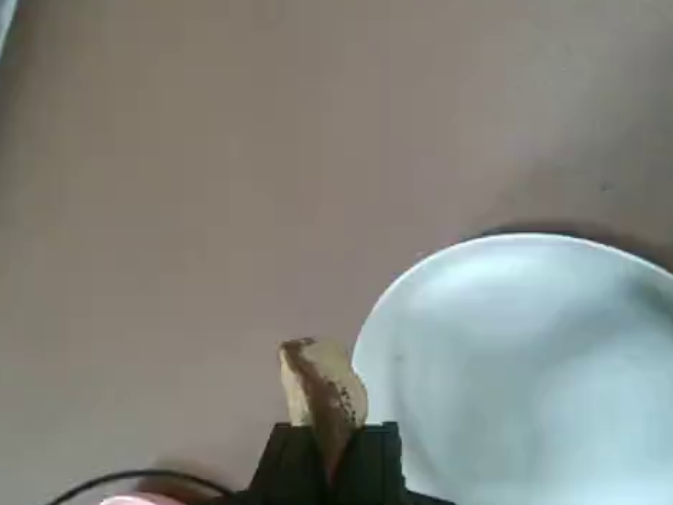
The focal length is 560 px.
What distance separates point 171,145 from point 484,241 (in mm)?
193

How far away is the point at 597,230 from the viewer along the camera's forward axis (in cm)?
21.3

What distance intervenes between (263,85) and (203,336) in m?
0.162

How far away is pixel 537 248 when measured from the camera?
21.5 centimetres

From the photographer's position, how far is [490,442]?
0.259 metres

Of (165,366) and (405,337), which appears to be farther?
(165,366)

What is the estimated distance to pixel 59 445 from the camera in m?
0.496

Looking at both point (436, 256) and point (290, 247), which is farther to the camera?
point (290, 247)

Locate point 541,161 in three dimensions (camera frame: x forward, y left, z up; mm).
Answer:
(218, -82, 36)

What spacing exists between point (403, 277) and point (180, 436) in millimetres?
240

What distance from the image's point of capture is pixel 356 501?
0.108 m

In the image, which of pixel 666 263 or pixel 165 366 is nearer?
pixel 666 263

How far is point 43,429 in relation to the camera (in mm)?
504

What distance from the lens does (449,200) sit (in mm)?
243

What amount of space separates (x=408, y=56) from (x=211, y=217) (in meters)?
0.147

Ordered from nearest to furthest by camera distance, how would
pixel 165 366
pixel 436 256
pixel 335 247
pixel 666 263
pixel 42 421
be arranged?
pixel 666 263 → pixel 436 256 → pixel 335 247 → pixel 165 366 → pixel 42 421

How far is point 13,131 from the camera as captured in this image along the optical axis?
15.86 inches

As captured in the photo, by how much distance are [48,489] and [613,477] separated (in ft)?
1.691

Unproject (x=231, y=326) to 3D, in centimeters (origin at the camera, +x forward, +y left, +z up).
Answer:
(33.8, 6.3, -4.5)

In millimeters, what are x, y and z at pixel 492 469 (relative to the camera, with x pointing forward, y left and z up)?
(261, -76, -106)

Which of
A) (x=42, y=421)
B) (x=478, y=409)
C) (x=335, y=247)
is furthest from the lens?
(x=42, y=421)

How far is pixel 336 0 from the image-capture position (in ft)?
0.813

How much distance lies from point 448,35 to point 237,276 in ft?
0.573
